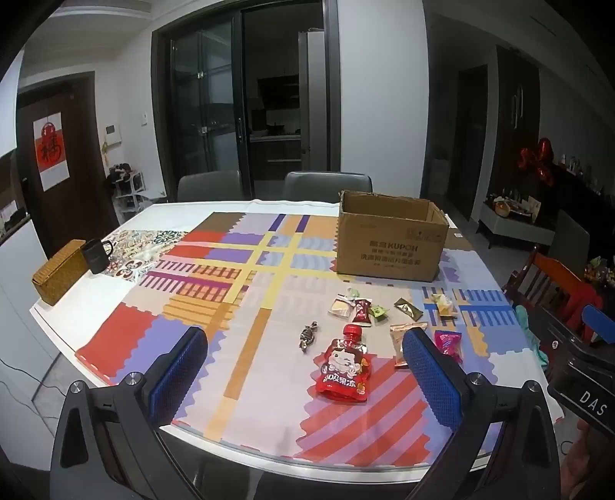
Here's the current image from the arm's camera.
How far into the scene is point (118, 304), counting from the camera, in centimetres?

45.5 cm

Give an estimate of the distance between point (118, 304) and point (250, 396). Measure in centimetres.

42.8 cm

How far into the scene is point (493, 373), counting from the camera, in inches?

11.1 in

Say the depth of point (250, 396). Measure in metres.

0.301 m

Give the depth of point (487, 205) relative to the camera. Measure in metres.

1.957 m

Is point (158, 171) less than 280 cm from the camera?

yes

